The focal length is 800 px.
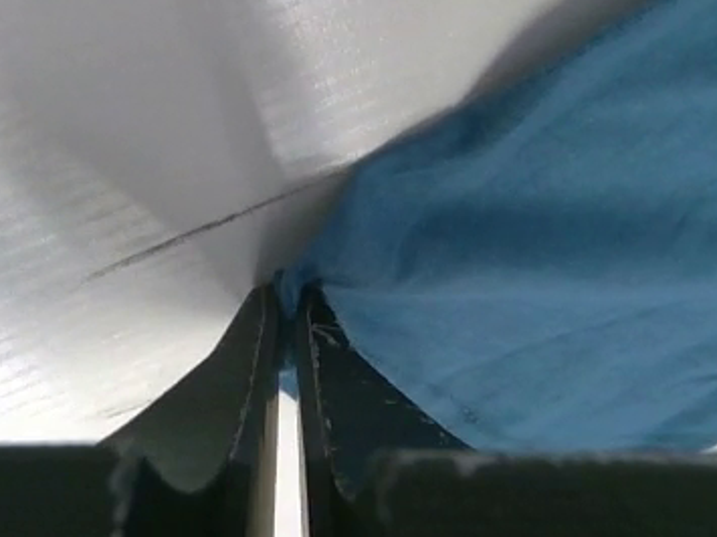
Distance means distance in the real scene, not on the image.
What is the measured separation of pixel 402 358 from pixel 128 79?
0.271 ft

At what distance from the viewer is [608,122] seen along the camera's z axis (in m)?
0.130

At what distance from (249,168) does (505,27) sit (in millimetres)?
43

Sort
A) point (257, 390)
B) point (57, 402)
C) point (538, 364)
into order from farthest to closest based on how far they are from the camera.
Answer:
point (538, 364), point (57, 402), point (257, 390)

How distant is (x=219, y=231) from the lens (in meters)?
0.127

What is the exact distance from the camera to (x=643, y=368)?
0.188 metres

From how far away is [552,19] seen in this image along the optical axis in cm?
11.3

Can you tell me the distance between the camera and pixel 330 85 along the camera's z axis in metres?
0.111

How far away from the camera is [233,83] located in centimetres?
10.7

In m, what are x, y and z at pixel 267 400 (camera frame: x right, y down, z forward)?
(-0.010, 0.015, 0.091)

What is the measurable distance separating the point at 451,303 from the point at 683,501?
11.5cm

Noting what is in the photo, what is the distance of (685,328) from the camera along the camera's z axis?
0.181m

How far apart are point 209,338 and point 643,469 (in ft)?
0.393

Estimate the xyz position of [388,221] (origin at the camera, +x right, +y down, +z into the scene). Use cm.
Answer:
(0.5, -0.8, 13.2)

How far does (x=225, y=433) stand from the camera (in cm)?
8.1

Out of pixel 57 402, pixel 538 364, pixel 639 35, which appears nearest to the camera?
pixel 639 35

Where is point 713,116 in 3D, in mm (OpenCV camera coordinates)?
(59, -26, 135)

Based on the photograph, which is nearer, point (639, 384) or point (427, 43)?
point (427, 43)

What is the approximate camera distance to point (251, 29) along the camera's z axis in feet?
0.332

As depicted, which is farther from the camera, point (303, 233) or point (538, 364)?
point (538, 364)

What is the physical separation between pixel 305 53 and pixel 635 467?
0.272 ft

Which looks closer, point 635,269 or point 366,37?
point 366,37

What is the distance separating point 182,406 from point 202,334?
5.8 centimetres
